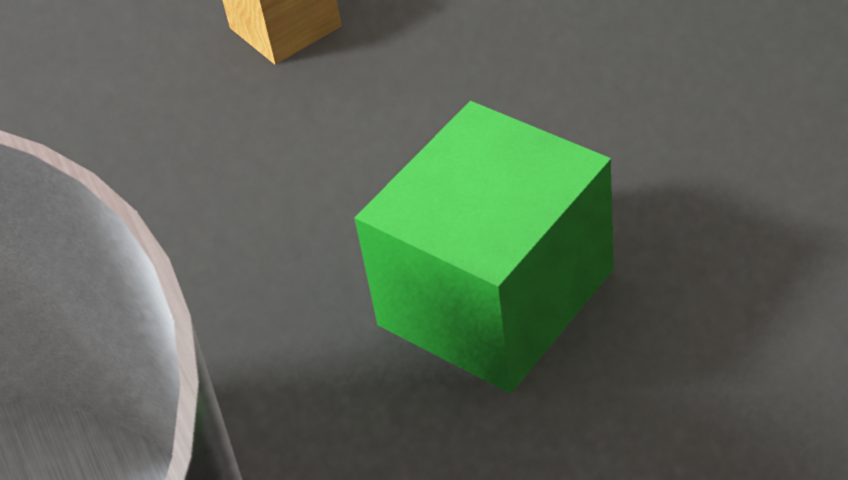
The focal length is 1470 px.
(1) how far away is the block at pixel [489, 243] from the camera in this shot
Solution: 0.331 meters
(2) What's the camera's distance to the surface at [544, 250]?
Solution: 0.335 meters
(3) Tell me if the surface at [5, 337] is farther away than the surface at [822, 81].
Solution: nope
